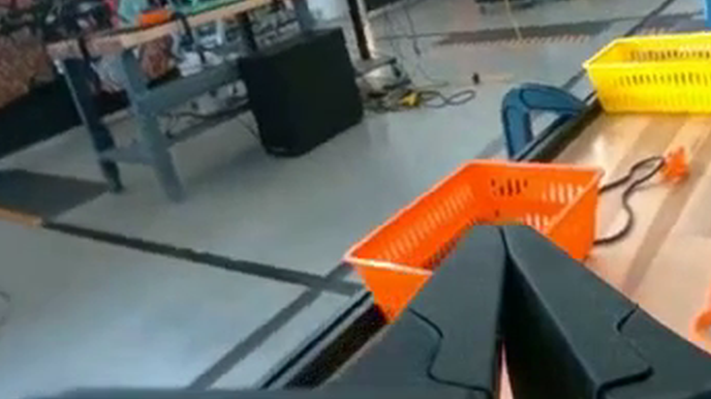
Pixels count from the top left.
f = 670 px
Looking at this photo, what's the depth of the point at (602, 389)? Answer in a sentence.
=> Looking through the camera, the point at (602, 389) is about 0.058 m away.
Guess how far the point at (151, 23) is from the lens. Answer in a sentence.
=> The distance between the lens and the point at (151, 23) is 3.328 m.
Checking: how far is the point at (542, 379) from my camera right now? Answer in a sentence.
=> Seen from the camera, the point at (542, 379) lies at a depth of 0.078 m.
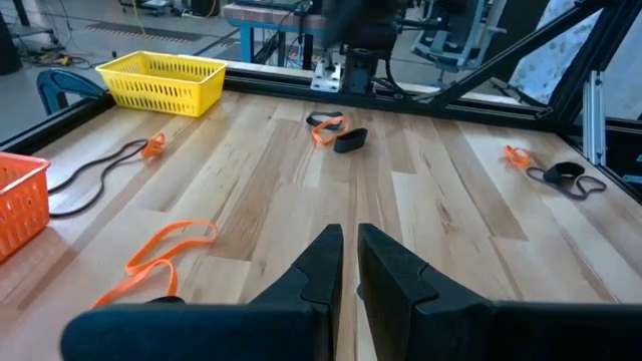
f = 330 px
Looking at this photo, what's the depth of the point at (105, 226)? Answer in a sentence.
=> Looking through the camera, the point at (105, 226) is about 0.281 m away.
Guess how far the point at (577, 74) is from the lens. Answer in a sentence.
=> The distance between the lens and the point at (577, 74) is 0.522 m.
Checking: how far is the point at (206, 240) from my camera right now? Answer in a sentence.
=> Seen from the camera, the point at (206, 240) lies at a depth of 0.278 m.
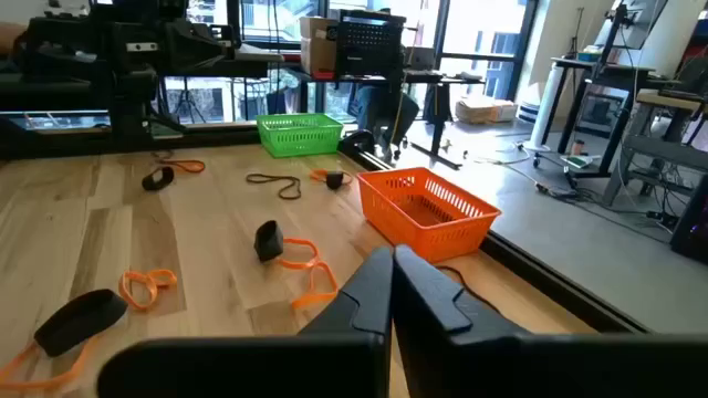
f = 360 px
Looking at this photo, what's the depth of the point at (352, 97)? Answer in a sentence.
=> Looking through the camera, the point at (352, 97) is about 3.235 m away.
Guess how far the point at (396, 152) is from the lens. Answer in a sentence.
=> The distance between the lens and the point at (396, 152) is 3.323 m.
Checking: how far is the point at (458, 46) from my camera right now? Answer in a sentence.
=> Seen from the camera, the point at (458, 46) lies at a depth of 4.725 m.
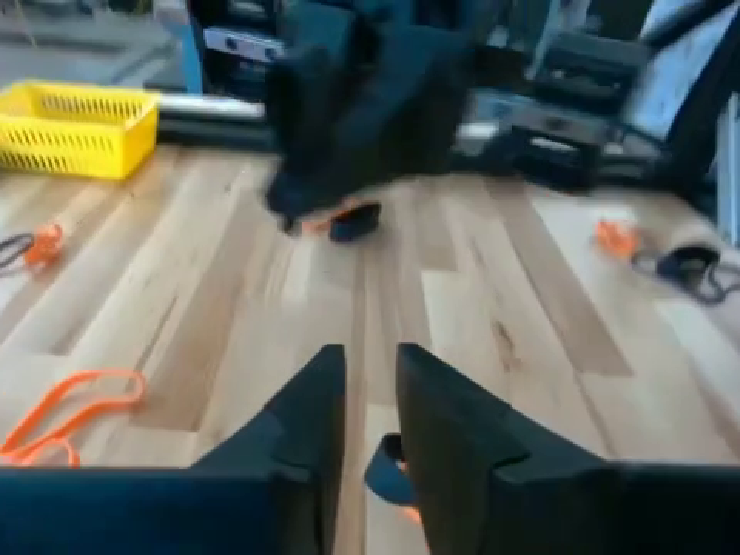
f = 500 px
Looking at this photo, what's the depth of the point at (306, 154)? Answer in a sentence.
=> Looking through the camera, the point at (306, 154) is about 0.161 m away.
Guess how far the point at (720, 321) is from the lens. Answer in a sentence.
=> The distance between the lens and the point at (720, 321) is 0.399 m.
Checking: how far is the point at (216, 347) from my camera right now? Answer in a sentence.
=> Seen from the camera, the point at (216, 347) lies at a depth of 0.305 m.
